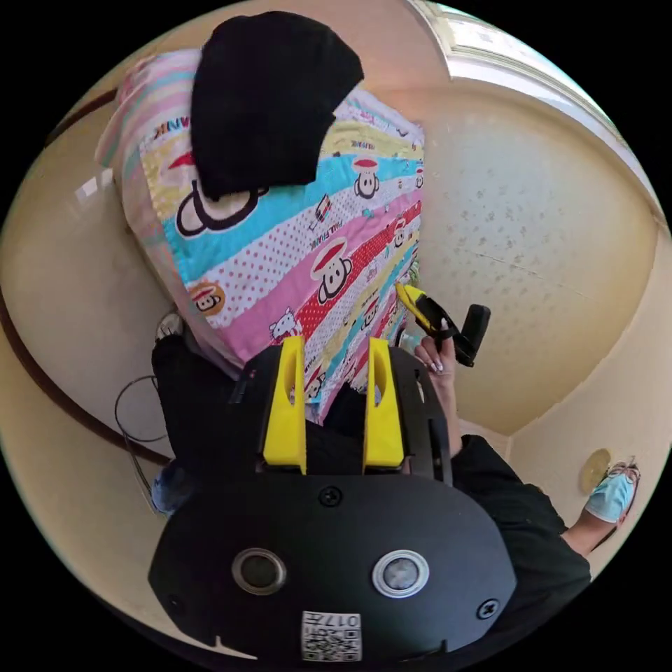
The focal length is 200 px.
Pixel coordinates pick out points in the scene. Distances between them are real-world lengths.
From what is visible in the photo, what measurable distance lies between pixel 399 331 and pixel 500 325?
1124 millimetres

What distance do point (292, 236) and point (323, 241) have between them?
0.475ft

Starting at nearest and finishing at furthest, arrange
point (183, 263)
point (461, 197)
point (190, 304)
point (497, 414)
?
point (183, 263) → point (190, 304) → point (461, 197) → point (497, 414)

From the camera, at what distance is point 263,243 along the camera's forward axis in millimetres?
360

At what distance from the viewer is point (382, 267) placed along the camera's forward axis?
1.03 metres

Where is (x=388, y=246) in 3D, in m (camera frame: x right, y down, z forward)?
(0.272, -0.538, 0.999)

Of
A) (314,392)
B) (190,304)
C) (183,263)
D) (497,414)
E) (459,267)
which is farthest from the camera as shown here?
(497,414)

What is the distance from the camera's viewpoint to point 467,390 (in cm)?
252.0

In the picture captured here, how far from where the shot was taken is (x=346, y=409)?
1.04m

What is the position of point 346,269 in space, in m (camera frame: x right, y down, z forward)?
(0.029, -0.276, 0.707)

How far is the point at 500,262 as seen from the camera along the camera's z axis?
1.29 metres

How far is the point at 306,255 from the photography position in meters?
0.50

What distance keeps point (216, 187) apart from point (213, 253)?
11.6cm

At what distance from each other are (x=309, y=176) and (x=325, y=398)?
0.87m

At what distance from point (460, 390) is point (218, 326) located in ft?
10.29

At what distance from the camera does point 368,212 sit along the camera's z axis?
0.69 m

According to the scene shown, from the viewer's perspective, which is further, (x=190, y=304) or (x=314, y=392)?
(x=314, y=392)

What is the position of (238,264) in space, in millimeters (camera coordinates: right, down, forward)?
(-192, -149, 332)

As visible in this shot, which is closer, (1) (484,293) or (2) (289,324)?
(2) (289,324)

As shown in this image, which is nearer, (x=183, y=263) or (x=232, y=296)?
(x=183, y=263)

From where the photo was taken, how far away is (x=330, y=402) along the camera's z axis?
100.7 centimetres

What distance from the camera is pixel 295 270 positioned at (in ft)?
1.58

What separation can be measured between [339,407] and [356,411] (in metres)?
0.10
